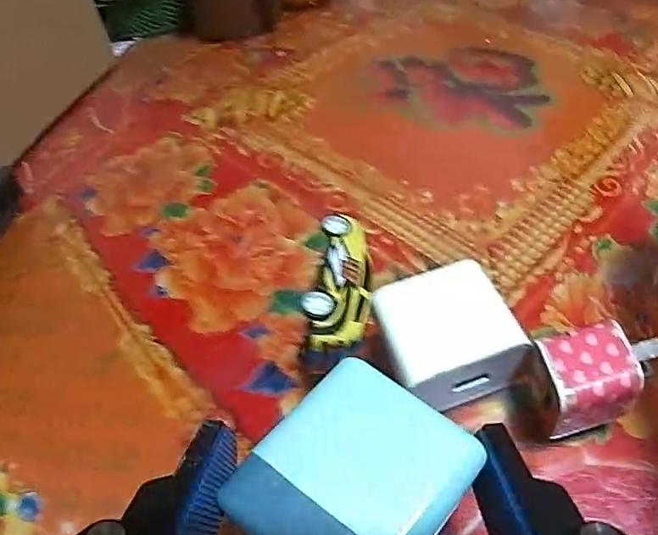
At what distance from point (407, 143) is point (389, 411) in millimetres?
228

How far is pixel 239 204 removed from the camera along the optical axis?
29.7 cm

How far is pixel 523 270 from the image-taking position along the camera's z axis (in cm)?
22.7

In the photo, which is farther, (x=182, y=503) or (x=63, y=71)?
(x=63, y=71)

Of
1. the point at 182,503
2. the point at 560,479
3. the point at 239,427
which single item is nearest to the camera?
the point at 182,503

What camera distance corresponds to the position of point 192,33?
1.764 feet

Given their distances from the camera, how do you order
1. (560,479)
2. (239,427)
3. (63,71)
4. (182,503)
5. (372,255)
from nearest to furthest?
(182,503), (560,479), (239,427), (372,255), (63,71)

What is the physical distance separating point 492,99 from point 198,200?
0.204 m

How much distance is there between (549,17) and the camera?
43.2cm

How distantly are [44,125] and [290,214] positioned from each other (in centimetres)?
31.0

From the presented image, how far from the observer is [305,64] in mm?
414

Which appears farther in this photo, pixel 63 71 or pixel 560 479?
pixel 63 71

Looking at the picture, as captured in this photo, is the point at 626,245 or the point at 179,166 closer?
the point at 626,245

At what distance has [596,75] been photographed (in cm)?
34.3

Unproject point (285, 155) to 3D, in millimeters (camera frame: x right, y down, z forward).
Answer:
(-28, -70, 323)

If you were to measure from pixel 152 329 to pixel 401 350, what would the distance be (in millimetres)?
131

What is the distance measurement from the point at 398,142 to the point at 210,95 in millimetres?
181

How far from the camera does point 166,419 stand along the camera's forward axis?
207 mm

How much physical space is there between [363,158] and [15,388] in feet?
0.769

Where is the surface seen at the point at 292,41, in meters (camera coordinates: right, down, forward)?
(-0.036, -0.211, 0.457)

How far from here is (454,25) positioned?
17.08 inches

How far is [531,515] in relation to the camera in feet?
0.263

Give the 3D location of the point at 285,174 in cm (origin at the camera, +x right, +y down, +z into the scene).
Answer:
(-2.6, -5.6, 30.9)
